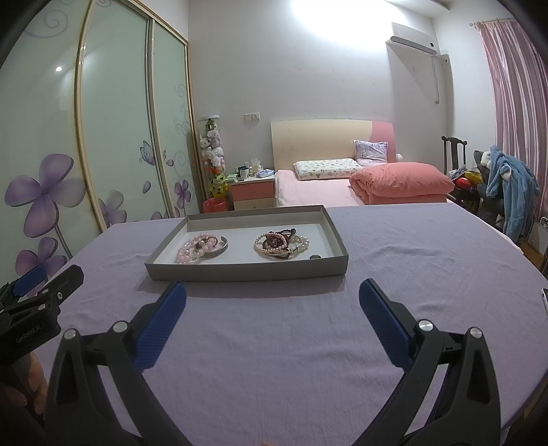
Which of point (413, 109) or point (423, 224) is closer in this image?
point (423, 224)

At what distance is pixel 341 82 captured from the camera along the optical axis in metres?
1.899

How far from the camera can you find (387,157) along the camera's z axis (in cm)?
211.4

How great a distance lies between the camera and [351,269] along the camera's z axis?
30.2 cm

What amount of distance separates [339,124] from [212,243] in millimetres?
2187

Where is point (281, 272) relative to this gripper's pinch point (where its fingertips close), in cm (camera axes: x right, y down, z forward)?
(1.0, 3.1, 16.0)

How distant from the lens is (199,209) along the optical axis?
7.534ft

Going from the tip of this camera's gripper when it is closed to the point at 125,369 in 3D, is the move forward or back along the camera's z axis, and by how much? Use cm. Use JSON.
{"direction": "back", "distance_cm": 8.9}

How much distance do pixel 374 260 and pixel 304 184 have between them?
1519 mm

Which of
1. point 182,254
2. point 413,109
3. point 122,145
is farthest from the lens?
point 413,109

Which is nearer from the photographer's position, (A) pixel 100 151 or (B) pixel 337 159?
(A) pixel 100 151

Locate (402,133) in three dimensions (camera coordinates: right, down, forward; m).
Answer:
(1.606, -1.125, 2.087)

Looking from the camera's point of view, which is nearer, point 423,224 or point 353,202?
point 423,224

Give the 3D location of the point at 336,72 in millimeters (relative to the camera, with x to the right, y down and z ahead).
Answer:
(718, -1701, 1852)

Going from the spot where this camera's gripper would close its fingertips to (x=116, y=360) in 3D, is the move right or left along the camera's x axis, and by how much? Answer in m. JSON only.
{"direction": "left", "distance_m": 0.051}

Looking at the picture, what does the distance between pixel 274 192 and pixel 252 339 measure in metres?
1.912

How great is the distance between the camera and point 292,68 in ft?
6.081

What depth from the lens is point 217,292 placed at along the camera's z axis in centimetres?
28.3

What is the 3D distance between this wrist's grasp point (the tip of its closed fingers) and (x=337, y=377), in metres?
0.127

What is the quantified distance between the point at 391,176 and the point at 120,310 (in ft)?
4.635

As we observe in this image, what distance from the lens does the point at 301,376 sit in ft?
0.530

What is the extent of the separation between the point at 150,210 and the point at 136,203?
176mm

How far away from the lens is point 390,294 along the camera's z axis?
0.789 feet

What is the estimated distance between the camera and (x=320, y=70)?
1.851 metres

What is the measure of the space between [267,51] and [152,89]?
1.356m

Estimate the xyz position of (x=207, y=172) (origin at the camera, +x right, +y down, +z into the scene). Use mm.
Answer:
(-711, -560, 2164)

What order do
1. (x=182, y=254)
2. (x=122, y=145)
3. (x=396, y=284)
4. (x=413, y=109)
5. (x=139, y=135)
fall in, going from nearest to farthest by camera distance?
(x=396, y=284) < (x=182, y=254) < (x=122, y=145) < (x=139, y=135) < (x=413, y=109)
